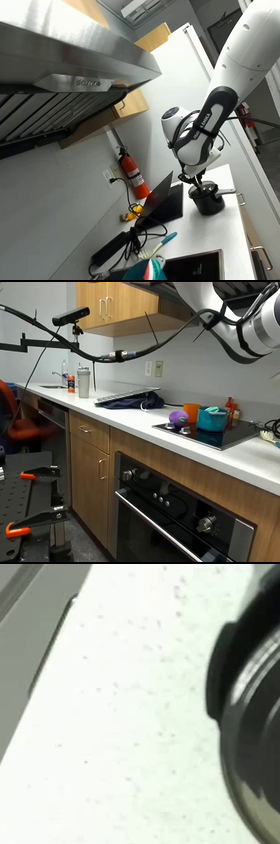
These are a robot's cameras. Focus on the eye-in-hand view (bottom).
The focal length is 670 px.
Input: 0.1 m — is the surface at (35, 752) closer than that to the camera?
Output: No.
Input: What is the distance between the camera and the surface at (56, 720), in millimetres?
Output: 307 mm.
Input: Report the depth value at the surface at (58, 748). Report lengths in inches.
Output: 12.6 in.
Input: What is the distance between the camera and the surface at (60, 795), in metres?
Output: 0.343 m.
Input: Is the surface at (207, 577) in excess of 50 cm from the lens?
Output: No.
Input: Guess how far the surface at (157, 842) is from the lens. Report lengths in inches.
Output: 13.8 in.
